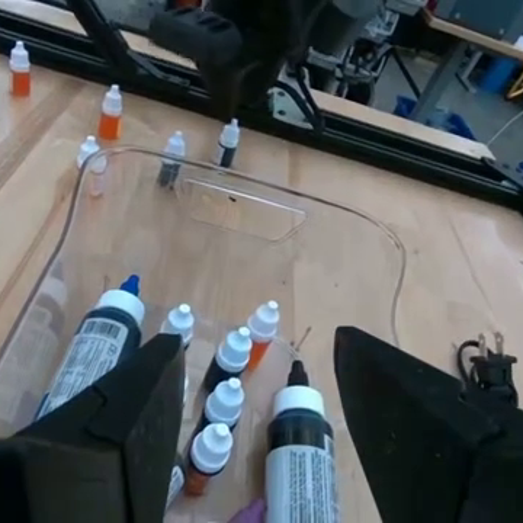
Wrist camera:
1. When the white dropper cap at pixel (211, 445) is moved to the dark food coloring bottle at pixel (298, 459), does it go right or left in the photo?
right
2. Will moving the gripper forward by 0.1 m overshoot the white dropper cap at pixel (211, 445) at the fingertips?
Yes
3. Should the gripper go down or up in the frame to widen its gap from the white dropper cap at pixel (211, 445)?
up
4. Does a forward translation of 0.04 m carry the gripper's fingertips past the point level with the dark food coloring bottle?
No
